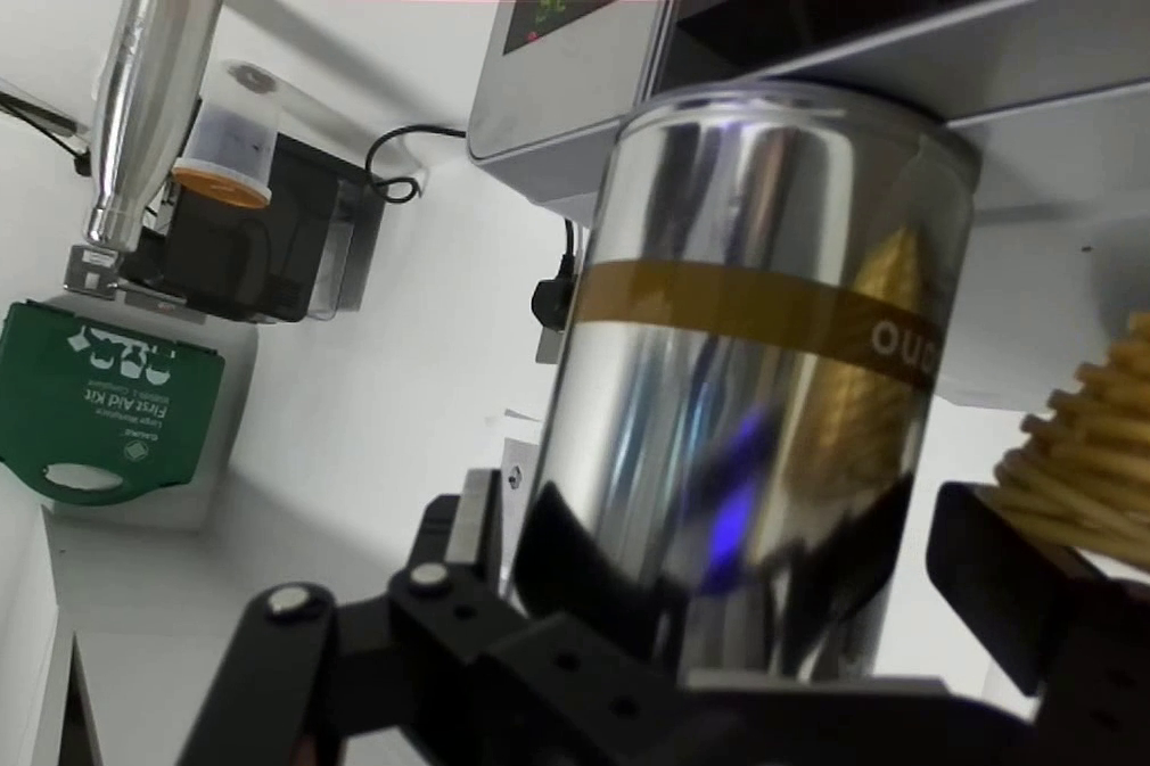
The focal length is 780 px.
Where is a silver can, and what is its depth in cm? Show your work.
Position in the image: (761, 311)
Edge pixels: (567, 341), (923, 422)
Size in pixels = √((923 - 567)² + (422 - 341)²) = 365 px
True size ≈ 6.6 cm
Depth = focal length · true size / size in pixels = 780 · 6.6 / 365 = 14.1 cm
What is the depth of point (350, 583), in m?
0.991
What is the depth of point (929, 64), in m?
0.120
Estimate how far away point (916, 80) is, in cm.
12.5
